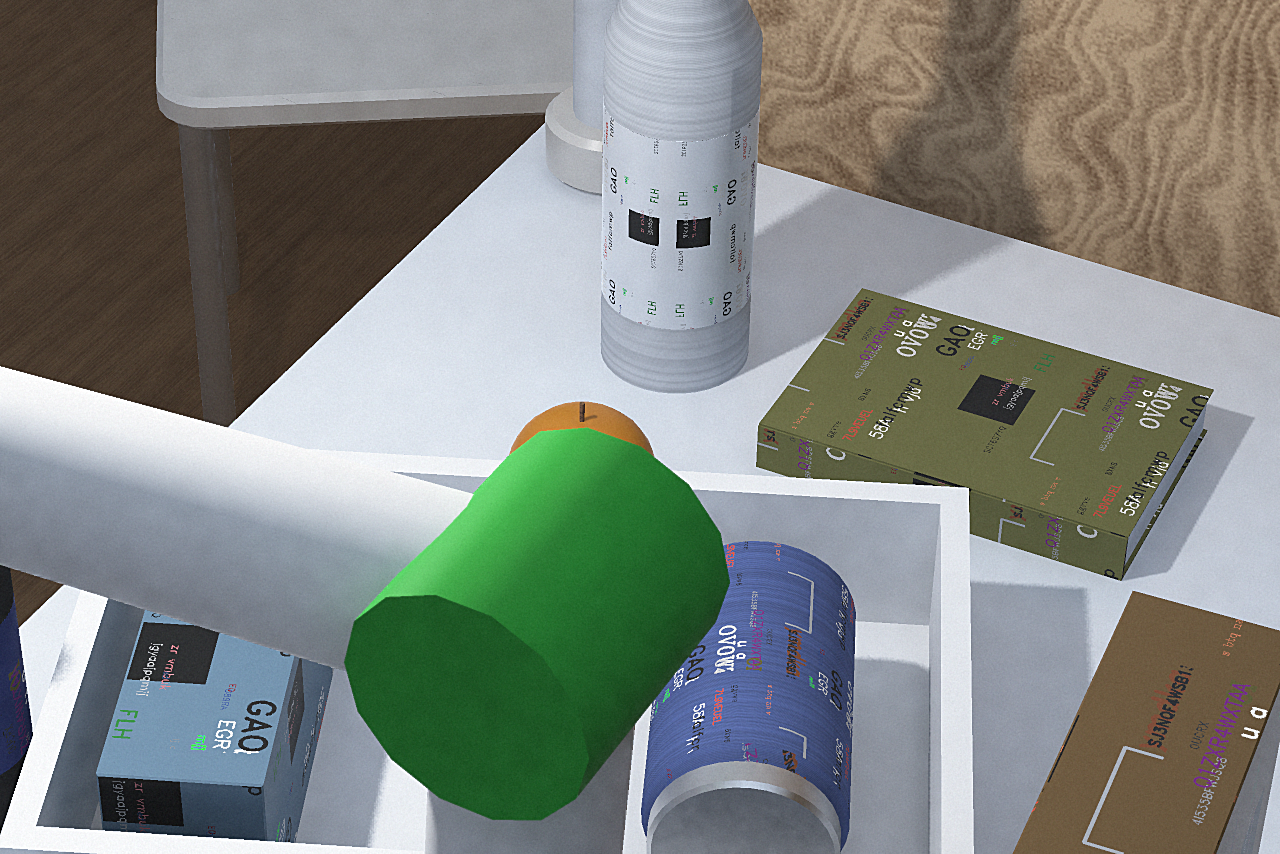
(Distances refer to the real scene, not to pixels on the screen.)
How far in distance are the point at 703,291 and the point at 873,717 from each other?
26.0 centimetres

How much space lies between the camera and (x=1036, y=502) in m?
1.488

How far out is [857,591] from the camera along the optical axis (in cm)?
144.3

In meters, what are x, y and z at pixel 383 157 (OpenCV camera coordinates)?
(-0.267, -0.281, 3.293)

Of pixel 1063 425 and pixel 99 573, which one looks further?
pixel 1063 425

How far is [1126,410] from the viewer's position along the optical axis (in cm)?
154.6

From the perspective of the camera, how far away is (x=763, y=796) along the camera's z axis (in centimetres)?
125.5

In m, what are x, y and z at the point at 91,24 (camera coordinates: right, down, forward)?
(-0.607, -0.445, 3.497)

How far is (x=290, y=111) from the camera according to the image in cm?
252.4

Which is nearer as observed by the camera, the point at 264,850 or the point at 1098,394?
the point at 264,850

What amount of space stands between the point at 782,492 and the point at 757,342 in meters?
0.229

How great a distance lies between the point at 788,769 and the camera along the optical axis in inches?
49.83

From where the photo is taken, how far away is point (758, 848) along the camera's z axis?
4.175 ft

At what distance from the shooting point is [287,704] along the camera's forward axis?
4.235 feet

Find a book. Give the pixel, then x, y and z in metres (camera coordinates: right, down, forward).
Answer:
(990, 428), at (0.170, 0.001, 1.533)

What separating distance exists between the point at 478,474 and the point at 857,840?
0.239 meters

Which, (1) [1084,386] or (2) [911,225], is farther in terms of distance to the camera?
(2) [911,225]

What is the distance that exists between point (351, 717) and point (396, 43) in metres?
1.269
